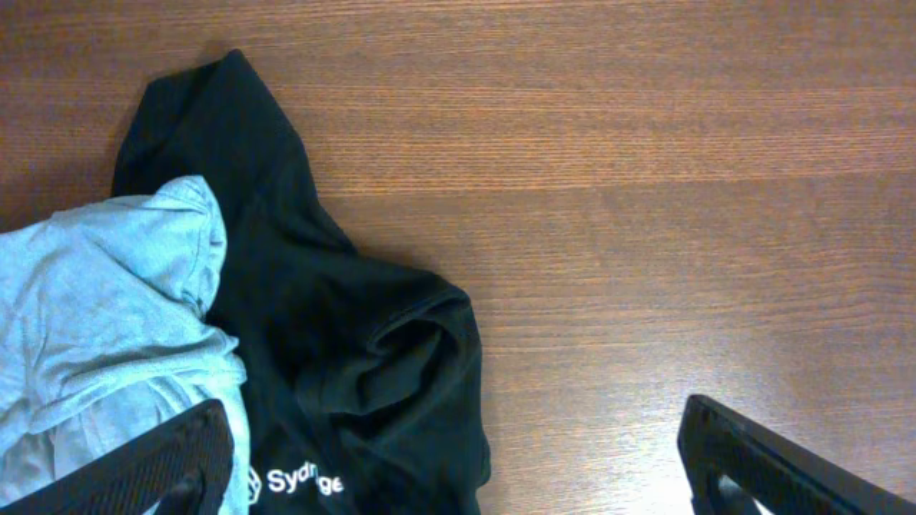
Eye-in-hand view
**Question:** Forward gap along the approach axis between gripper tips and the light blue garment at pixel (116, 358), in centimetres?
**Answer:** About 11.8 centimetres.

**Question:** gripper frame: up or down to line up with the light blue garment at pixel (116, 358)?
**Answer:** Go down.

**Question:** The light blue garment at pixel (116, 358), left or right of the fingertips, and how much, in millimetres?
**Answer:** Maybe 175 millimetres left.

